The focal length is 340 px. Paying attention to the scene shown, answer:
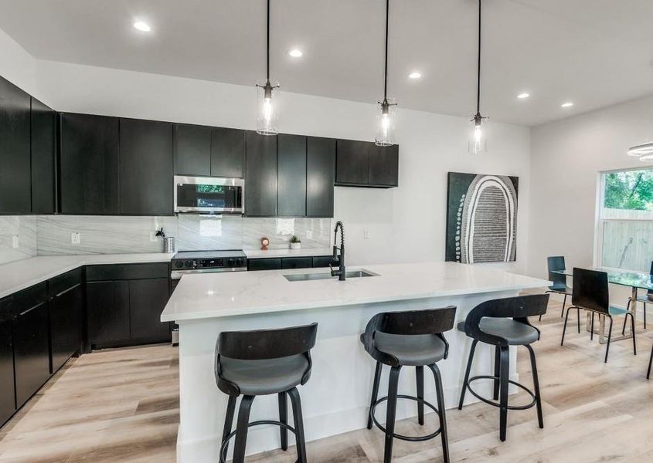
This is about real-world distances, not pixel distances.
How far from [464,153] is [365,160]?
1995mm

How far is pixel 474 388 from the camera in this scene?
8.34 ft

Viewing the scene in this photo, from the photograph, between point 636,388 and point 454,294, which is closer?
point 454,294

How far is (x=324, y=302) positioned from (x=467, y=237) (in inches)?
166

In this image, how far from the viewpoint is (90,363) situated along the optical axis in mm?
3055

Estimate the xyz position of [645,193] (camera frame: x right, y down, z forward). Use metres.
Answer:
(4.11, -0.49, 4.37)

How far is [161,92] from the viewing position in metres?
3.81

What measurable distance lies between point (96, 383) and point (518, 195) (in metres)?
6.25

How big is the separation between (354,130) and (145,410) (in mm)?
3870

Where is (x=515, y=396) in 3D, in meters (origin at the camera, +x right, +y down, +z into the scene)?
(1.44, 1.26, 2.59)

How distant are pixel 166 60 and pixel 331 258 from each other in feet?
8.75

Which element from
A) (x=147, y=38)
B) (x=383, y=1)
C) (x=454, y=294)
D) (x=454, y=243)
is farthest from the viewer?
(x=454, y=243)

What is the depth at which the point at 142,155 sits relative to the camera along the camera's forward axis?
3459 mm

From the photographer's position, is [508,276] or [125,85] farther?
[125,85]

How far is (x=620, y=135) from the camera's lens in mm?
4535

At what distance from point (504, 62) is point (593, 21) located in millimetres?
787

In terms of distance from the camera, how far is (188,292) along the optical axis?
1952 mm

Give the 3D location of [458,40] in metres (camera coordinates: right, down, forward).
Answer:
(1.15, -1.67, 2.96)

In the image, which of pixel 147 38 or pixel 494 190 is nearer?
pixel 147 38

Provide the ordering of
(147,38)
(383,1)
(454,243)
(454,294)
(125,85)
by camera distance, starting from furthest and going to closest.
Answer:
(454,243) → (125,85) → (147,38) → (383,1) → (454,294)

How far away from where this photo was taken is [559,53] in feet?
10.5

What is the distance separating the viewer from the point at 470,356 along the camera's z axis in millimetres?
2350

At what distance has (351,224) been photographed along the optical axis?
4676 millimetres
